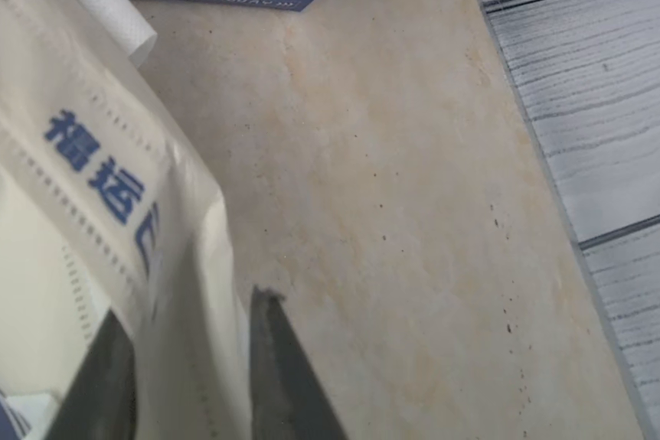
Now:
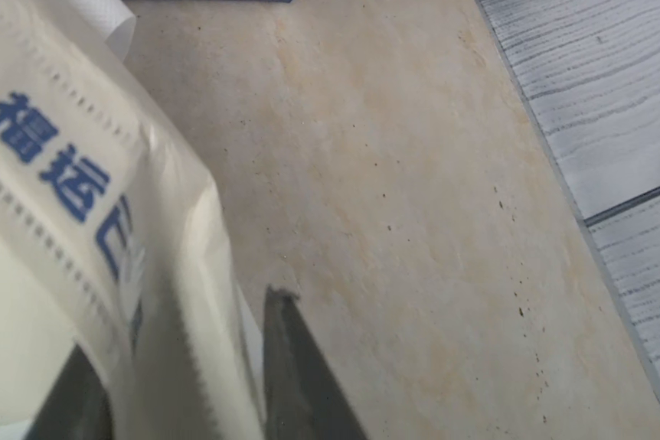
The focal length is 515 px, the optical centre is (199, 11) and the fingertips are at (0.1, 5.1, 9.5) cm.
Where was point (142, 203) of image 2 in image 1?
[167, 211]
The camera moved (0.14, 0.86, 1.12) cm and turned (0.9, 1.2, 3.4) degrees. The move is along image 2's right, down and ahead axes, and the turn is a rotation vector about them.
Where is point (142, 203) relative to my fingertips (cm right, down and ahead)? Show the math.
Same point in image 1: (167, 211)
Lens distortion: small, but non-square pixels can throw off triangulation
Estimated depth ≈ 8.8 cm
Right of the camera ≈ -1.0 cm
Down from the camera ≈ 3.1 cm
Offset = (right, down, depth) - fingertips = (-1.0, 3.1, 8.8) - (0.1, 5.1, 9.5) = (-1.1, -2.0, -0.7) cm
Between the fingers? no
